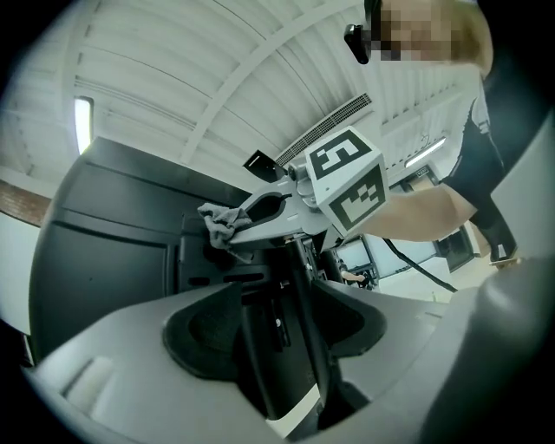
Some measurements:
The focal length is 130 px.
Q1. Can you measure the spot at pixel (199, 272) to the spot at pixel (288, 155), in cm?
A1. That's roughly 162.5 centimeters.

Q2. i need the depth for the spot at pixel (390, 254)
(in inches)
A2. Around 104.5 inches.

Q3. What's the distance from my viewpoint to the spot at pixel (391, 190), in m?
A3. Maybe 2.932 meters.

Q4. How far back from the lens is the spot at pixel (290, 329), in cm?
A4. 26.6 centimeters, roughly.

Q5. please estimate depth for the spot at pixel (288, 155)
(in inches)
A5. Maybe 59.7 inches.

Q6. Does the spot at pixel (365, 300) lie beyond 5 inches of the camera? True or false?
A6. False

